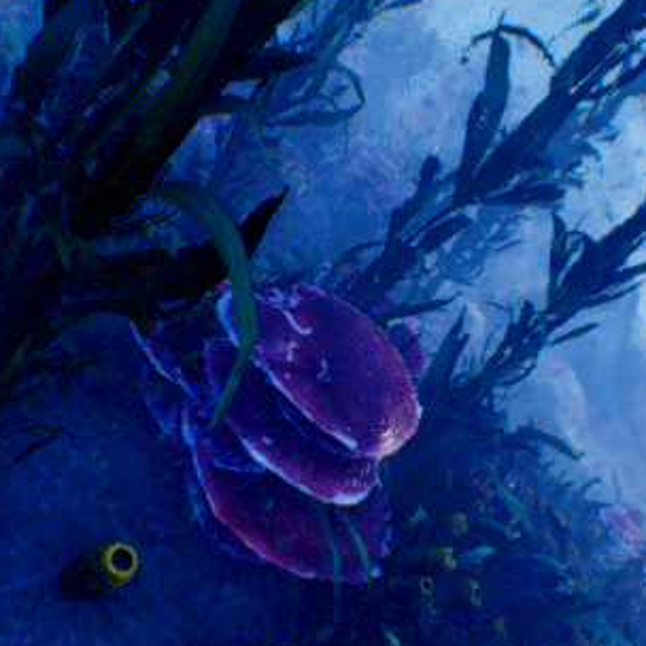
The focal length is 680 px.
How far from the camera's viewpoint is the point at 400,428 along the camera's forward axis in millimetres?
3618

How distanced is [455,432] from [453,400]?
0.39m

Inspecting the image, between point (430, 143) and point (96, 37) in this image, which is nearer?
point (96, 37)

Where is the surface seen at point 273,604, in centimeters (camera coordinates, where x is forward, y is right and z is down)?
(364, -26, 153)

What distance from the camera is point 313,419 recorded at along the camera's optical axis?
3210 millimetres

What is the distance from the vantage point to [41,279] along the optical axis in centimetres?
221

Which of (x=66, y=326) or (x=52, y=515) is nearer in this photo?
(x=66, y=326)

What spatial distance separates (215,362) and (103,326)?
0.72 meters

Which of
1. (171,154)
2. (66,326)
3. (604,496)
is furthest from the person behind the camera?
(604,496)

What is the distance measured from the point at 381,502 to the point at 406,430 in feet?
2.77

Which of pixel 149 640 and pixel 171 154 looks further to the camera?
pixel 149 640

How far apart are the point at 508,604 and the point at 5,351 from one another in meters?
3.76

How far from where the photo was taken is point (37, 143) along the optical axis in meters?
2.55

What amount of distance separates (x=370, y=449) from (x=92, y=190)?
1.95 metres

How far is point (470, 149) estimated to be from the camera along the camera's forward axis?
4.30 meters

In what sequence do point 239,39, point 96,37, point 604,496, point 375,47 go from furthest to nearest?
point 375,47 > point 604,496 > point 96,37 > point 239,39

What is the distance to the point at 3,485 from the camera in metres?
3.23

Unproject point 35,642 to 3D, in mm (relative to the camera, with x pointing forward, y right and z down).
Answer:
(2978, -1234, 1393)

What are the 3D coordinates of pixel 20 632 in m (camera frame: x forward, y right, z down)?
(2.97, -1.29, 1.34)

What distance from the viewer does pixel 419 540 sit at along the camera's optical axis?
4.10 metres

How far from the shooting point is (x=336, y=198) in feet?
34.7

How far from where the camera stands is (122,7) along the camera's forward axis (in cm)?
234

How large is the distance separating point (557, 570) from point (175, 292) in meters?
3.57
